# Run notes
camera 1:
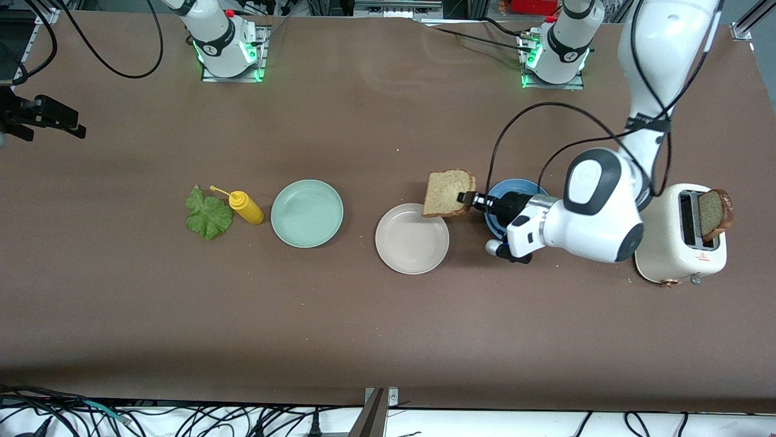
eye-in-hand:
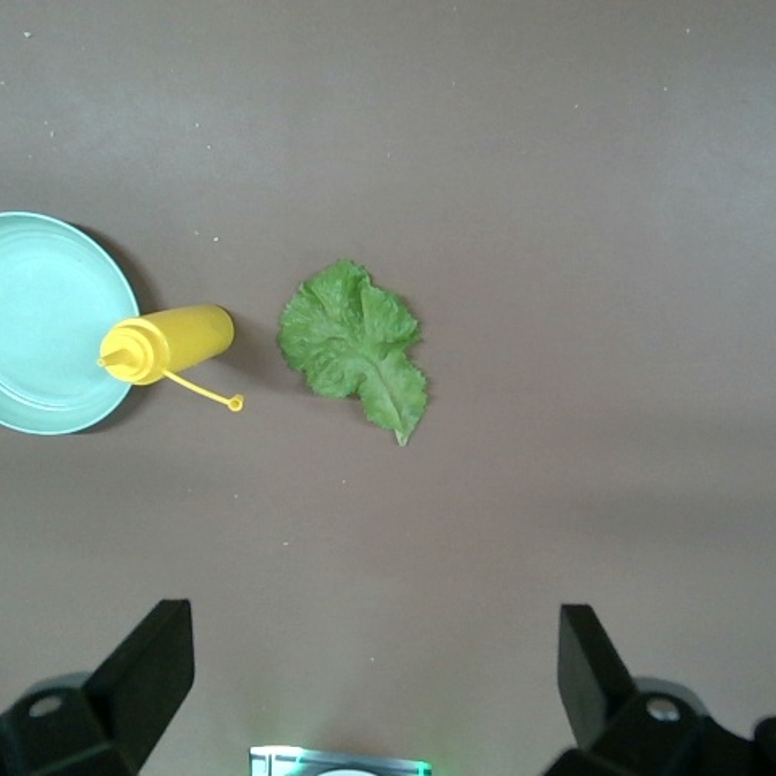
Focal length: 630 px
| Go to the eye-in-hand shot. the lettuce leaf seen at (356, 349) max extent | 0.154 m |
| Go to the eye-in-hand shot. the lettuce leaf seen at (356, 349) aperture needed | 0.106 m |
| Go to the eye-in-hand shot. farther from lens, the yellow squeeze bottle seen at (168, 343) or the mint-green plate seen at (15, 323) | the mint-green plate |
